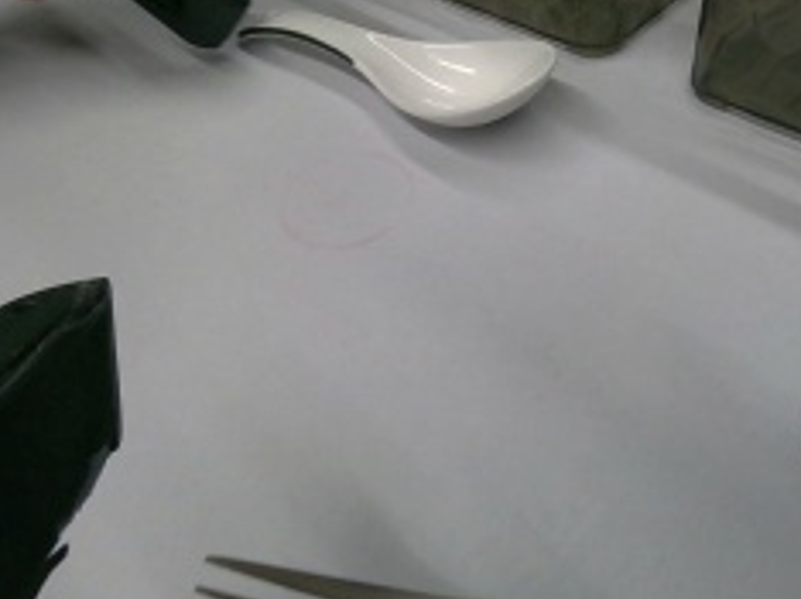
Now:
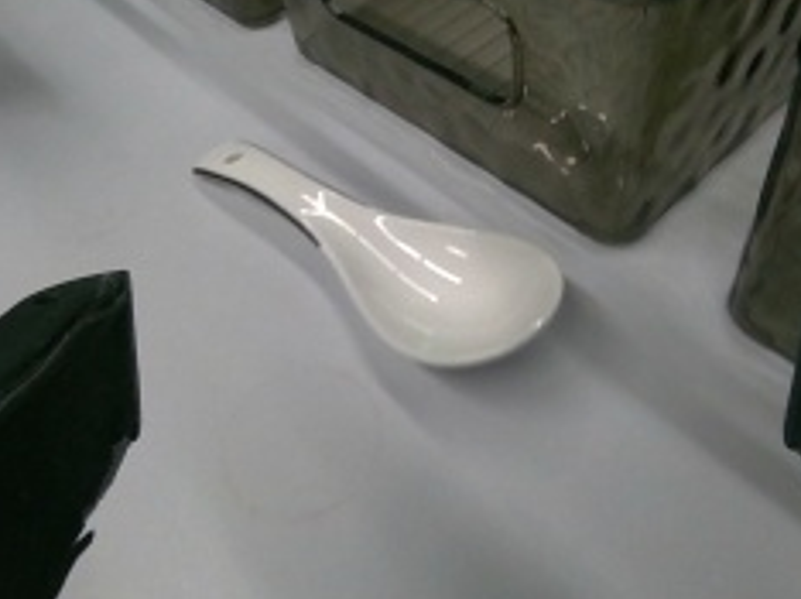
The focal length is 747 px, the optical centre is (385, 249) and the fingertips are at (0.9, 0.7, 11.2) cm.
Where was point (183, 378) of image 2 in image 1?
[242, 168]
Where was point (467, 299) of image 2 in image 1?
[478, 87]
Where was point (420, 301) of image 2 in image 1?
[439, 92]
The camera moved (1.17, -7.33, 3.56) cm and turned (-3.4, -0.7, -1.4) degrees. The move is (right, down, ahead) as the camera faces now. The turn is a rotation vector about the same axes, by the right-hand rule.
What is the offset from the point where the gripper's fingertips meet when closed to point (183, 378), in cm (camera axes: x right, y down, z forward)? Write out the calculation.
In image 1: (242, 168)
Lens distortion: small
Corrected for the turn = (242, 168) rotated by (3.4, 0.7, 1.4) degrees = (253, 120)
Shift in y = 120 − 378 = -258 px
Pixels from centre = 120 − 249 = -129 px
Depth = (focal length × move down − pixels from centre × move ahead) ÷ shift = (747 × (-7.33) − (-129) × 3.56) ÷ (-258) = (-5475.51 − (-459.24)) ÷ (-258) = -5016.27 ÷ (-258) = 19.4 cm
Right of the camera = (x − centre x) × depth ÷ focal length = (183 − 385) × 19.4 ÷ 747 = -5.2 cm
Down from the camera = (y − centre y) × depth ÷ focal length = (378 − 249) × 19.4 ÷ 747 = 3.4 cm
Offset = (right, down, depth) − fingertips = (-5.2, 3.4, 19.4) − (0.9, 0.7, 11.2) = (-6.1, 2.7, 8.2) cm
Between the fingers? no
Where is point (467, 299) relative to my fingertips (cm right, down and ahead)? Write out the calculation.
In image 1: (478, 87)
Lens distortion: small
Corrected for the turn = (478, 87) rotated by (3.4, 0.7, 1.4) degrees = (493, 42)
Shift in y = 42 − 299 = -257 px
Pixels from centre = 42 − 249 = -207 px
Depth = (focal length × move down − pixels from centre × move ahead) ÷ shift = (747 × (-7.33) − (-207) × 3.56) ÷ (-257) = (-5475.51 − (-736.92)) ÷ (-257) = -4738.59 ÷ (-257) = 18.4 cm
Right of the camera = (x − centre x) × depth ÷ focal length = (467 − 385) × 18.4 ÷ 747 = 2.0 cm
Down from the camera = (y − centre y) × depth ÷ focal length = (299 − 249) × 18.4 ÷ 747 = 1.2 cm
Offset = (right, down, depth) − fingertips = (2.0, 1.2, 18.4) − (0.9, 0.7, 11.2) = (1.1, 0.5, 7.2) cm
Between the fingers? no
